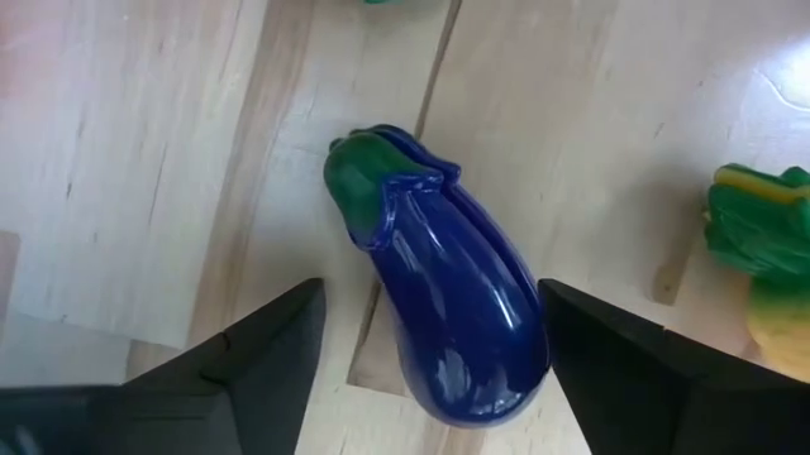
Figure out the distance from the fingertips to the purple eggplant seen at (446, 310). 0.9 inches
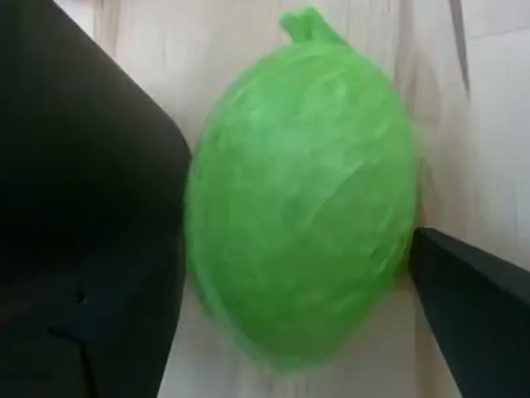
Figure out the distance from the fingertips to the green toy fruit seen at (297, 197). 0.8 inches
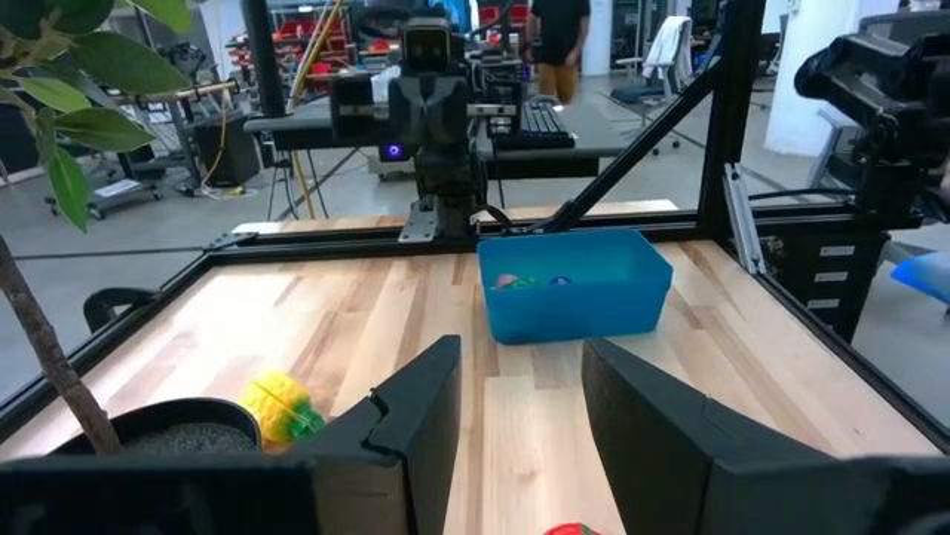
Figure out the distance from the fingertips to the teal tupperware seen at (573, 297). 17.3 inches
